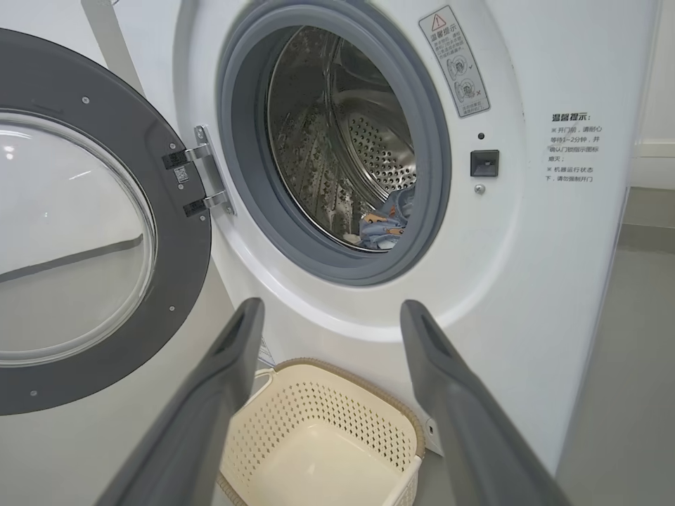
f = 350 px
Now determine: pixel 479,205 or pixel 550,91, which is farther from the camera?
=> pixel 479,205
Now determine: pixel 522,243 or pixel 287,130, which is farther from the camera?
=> pixel 287,130
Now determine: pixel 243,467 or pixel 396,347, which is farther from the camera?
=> pixel 243,467
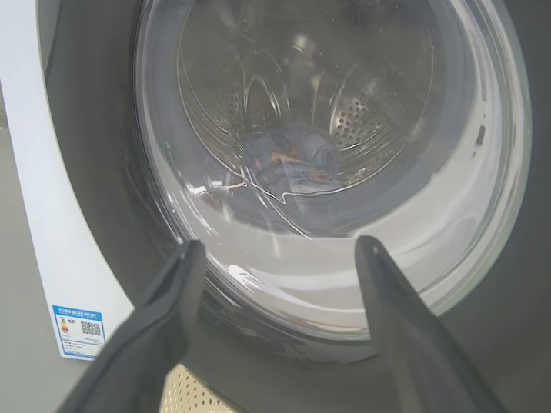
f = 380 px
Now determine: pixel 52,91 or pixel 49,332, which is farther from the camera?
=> pixel 49,332
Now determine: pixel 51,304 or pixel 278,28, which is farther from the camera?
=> pixel 51,304
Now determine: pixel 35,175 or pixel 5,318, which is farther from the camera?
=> pixel 5,318
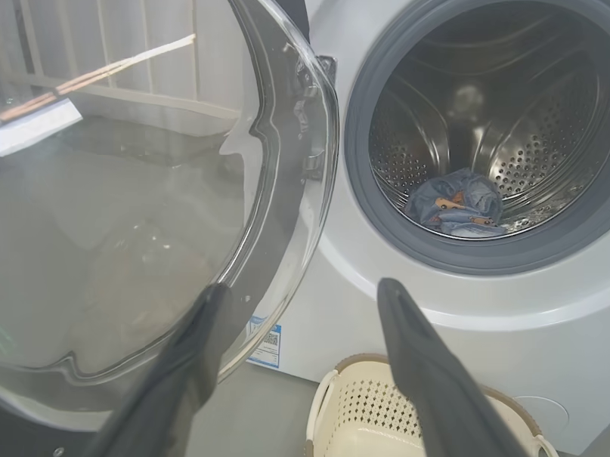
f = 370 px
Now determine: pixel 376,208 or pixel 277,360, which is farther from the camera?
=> pixel 277,360
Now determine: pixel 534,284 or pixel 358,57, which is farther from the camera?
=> pixel 534,284
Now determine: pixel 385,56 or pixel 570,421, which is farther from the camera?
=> pixel 570,421
